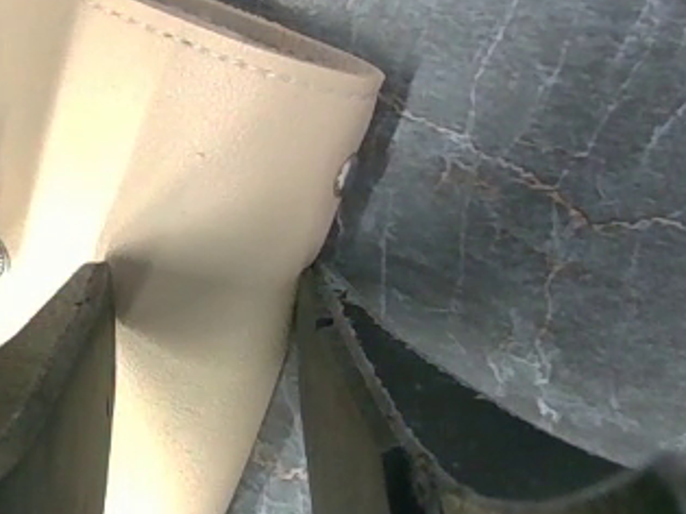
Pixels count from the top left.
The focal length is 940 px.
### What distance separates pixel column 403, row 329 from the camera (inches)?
6.0 inches

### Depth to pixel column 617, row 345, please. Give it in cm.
14.4 centimetres

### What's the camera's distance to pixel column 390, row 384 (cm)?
9.7 centimetres

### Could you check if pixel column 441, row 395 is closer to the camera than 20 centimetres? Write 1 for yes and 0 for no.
1

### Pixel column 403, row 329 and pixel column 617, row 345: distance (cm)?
3.1 centimetres

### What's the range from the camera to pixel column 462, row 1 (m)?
0.134 metres

